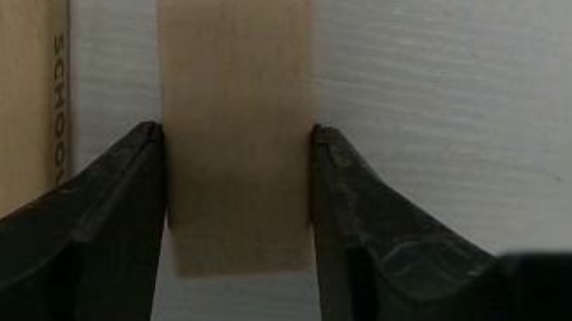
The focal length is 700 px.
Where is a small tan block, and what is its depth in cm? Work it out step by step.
Position in the image: (235, 44)
Edge pixels: (164, 132), (311, 130)
Span in pixels = √((311 - 164)² + (132 - 130)²) = 147 px
Physical span ≈ 3.0 cm
Distance from the camera = focal length · physical span / span in pixels = 700 · 3.0 / 147 = 14.3 cm
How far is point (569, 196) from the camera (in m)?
0.154
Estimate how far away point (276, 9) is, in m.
0.135
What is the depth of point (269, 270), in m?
0.147
